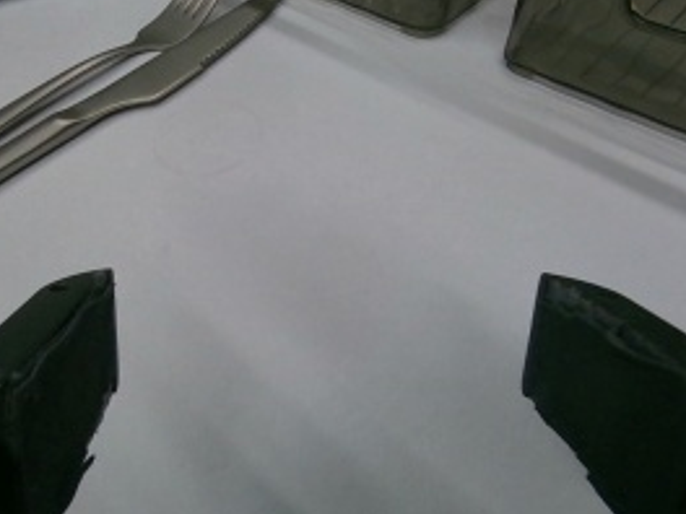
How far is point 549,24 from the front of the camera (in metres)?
0.201

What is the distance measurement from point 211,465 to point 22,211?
0.108 metres

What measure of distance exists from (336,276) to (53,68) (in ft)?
0.516

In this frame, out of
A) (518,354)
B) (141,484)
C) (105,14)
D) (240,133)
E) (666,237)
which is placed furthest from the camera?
(105,14)

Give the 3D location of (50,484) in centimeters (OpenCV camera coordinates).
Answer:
(-3.6, 2.8, 6.5)

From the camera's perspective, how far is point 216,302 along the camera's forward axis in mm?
150

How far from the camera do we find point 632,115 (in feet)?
0.665

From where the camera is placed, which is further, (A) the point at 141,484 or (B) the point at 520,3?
(B) the point at 520,3

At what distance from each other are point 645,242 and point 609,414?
0.344 ft

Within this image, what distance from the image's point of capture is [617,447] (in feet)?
0.261

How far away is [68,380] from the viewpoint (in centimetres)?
7.0

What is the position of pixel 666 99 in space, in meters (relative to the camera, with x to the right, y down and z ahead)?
(0.101, -0.050, 0.194)

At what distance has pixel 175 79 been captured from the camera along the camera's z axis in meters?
0.209

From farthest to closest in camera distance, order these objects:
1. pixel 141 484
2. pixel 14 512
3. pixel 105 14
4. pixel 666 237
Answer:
pixel 105 14
pixel 666 237
pixel 141 484
pixel 14 512

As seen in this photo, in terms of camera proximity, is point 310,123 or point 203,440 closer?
point 203,440

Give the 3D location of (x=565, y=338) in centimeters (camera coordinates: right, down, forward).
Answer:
(3.2, 1.2, 8.9)

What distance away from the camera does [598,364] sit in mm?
82

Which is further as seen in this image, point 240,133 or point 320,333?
point 240,133

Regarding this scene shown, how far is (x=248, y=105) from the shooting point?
20.4 centimetres

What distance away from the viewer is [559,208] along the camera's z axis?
0.177m

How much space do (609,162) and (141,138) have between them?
0.155 meters

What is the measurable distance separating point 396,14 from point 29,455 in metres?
0.218
